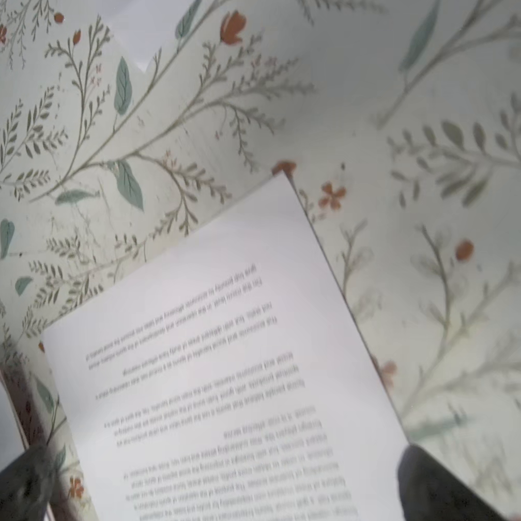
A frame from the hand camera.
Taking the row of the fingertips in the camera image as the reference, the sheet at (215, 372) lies above it.
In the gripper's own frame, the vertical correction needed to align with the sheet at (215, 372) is 1.9in down.
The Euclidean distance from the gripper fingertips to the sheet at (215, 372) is 3.8in.
